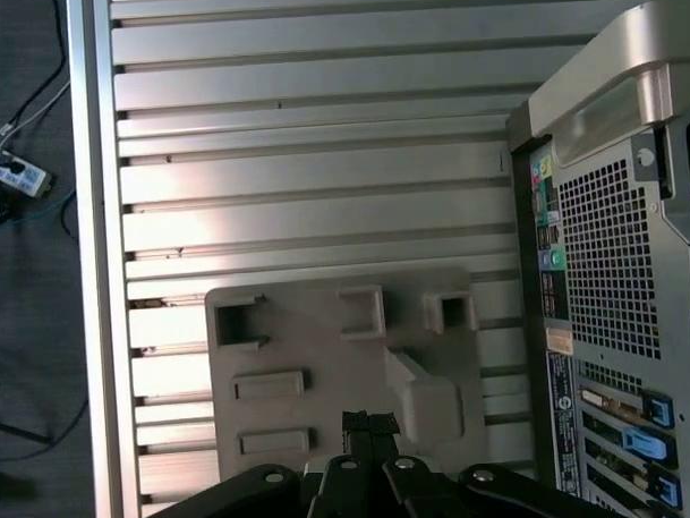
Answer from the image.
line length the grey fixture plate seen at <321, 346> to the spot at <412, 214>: 132 mm.
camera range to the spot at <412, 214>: 376 mm.
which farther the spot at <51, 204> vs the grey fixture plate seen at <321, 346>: The spot at <51, 204>.
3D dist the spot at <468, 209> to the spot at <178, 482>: 328 mm.
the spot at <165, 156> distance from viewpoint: 375 mm.
